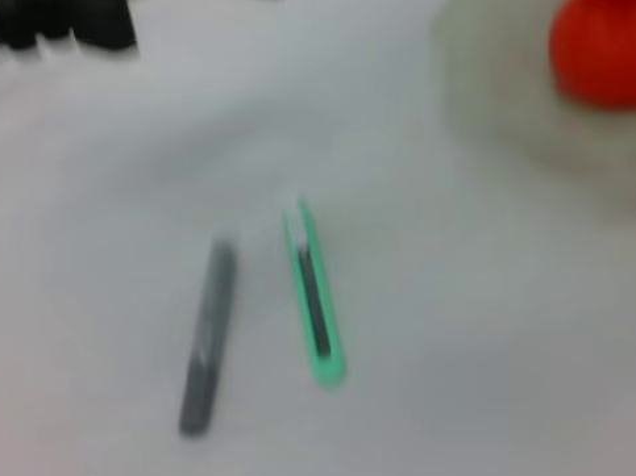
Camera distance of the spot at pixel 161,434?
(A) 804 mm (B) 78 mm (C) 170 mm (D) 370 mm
(D)
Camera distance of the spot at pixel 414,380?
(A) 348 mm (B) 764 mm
(A)
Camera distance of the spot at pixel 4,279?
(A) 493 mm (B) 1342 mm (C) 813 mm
(A)
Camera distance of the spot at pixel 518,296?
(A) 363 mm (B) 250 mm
(A)
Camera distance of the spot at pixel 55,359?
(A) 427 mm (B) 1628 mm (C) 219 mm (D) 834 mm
(A)
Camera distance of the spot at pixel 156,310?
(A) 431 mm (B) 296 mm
(A)
